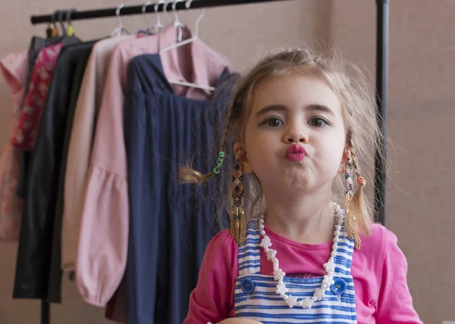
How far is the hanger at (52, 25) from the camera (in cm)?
151.9
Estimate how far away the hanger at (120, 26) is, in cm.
147.0
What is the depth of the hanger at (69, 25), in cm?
146.6
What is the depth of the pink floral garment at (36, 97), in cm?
136.5
